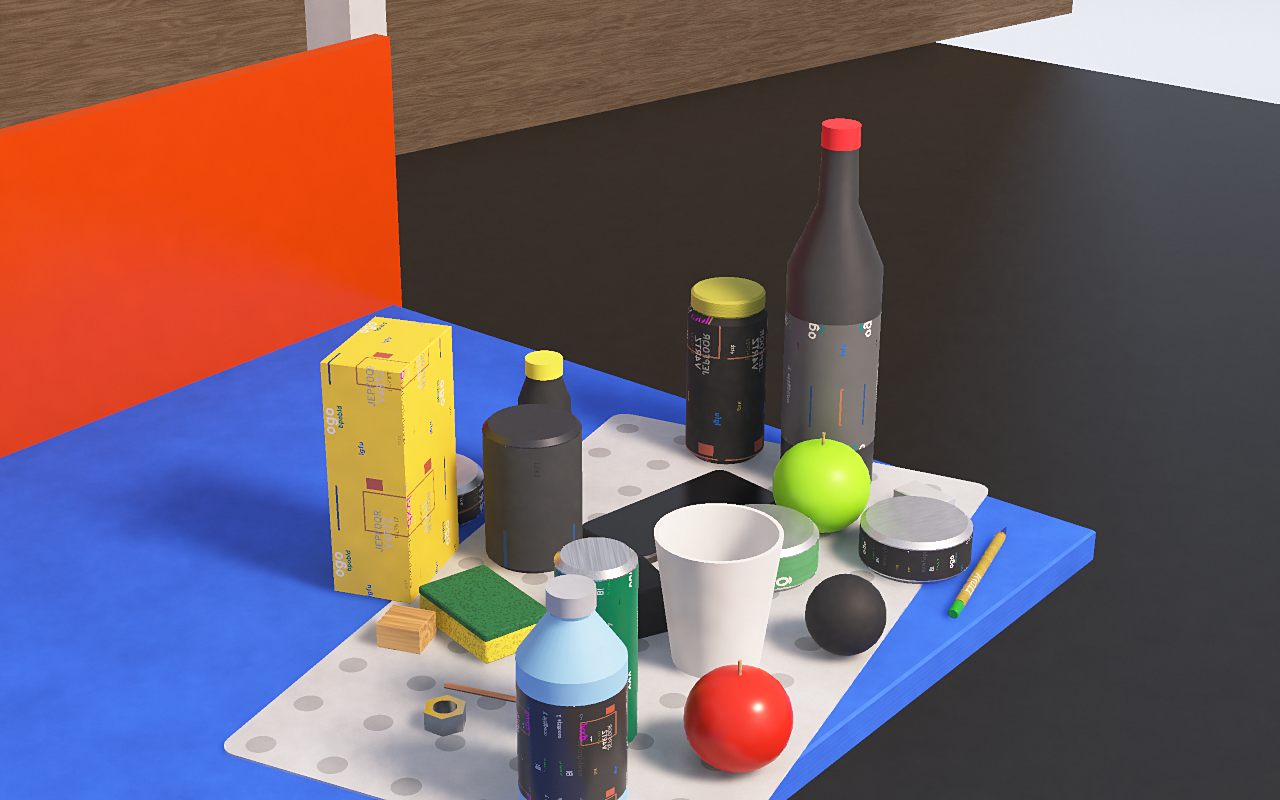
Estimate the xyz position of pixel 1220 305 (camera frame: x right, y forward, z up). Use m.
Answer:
(1.236, 4.349, 0.201)

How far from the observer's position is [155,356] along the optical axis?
5.980 ft

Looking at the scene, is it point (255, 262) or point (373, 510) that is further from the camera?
point (255, 262)

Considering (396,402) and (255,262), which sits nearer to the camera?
(396,402)

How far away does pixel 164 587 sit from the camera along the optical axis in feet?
4.970

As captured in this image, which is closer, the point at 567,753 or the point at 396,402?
the point at 567,753

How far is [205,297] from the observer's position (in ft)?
6.073

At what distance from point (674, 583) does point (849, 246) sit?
34.7cm

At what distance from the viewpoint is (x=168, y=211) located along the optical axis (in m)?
1.792

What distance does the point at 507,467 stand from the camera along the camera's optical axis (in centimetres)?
149.7

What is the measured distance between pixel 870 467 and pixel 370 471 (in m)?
0.434

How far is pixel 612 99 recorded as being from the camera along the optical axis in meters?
5.714

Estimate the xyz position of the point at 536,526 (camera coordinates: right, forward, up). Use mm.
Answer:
(-77, 1513, -94)

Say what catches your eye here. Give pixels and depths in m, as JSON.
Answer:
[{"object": "pen", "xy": [977, 574], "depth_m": 1.522}, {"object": "jar", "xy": [726, 370], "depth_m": 1.668}]

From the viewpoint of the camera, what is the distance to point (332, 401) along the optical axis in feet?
4.732

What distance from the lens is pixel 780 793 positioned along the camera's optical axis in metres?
1.307

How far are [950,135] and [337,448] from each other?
4.253 m

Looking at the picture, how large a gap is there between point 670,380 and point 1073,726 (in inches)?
52.59
